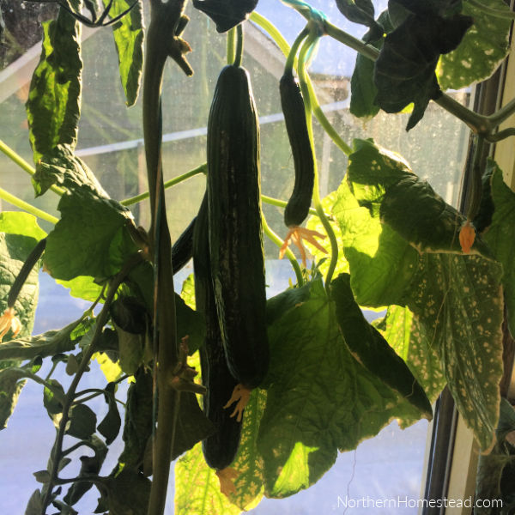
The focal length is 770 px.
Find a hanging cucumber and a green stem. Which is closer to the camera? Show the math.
Hanging cucumber: pixel (236, 229), depth ≈ 65.4 cm
Green stem: pixel (312, 142), depth ≈ 75.4 cm
Depths: 65.4 < 75.4
Answer: hanging cucumber
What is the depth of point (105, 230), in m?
0.674
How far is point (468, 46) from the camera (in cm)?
82.5
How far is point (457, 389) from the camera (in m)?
0.697
